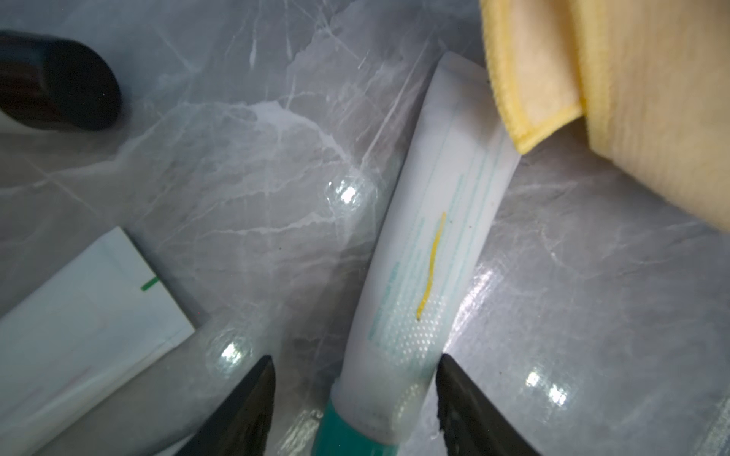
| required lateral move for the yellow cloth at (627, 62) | right |
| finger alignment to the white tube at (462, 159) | right by 3.9 centimeters; up by 6.5 centimeters |
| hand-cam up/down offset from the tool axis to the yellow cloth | up by 9.4 centimeters |
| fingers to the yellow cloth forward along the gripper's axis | 2.1 centimeters |
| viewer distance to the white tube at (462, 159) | 9.5 centimeters |
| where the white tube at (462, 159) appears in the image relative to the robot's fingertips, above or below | above |
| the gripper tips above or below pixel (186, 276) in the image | below |
